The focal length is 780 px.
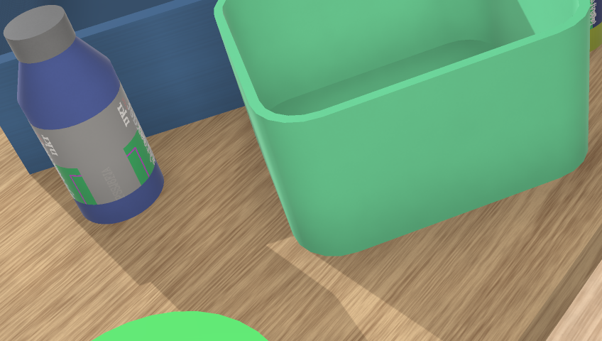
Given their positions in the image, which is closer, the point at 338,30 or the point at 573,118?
the point at 573,118

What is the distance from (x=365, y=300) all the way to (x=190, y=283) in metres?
0.087

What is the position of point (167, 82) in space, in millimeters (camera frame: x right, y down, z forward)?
(-77, -51, 455)

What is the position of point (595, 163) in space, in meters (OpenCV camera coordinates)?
(0.141, -0.004, 0.375)

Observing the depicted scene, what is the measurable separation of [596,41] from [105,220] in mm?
288

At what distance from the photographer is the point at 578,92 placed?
347 mm

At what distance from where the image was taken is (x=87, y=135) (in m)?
0.384

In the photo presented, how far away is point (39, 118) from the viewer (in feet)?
1.239

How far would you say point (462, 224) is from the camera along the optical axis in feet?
1.197

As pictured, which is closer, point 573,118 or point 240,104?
point 573,118

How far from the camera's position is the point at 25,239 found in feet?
1.407

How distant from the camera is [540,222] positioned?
0.355 metres

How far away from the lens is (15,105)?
44.3 cm

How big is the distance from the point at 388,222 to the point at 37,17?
19.1 centimetres

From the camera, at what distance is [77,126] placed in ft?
1.244

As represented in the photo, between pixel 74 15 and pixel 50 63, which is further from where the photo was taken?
pixel 74 15

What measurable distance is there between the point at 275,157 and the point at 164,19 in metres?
0.136
